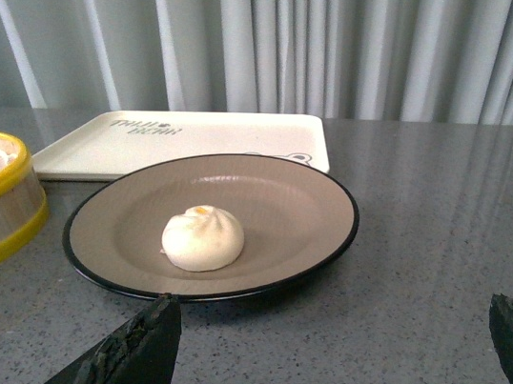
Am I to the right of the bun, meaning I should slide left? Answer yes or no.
Yes

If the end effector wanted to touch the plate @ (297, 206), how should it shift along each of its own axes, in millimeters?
It's 9 mm to the left, 92 mm down and 230 mm forward in the gripper's frame.

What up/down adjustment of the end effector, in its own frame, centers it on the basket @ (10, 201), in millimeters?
Shift 78 mm down.

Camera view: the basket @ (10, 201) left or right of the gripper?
My answer: left.

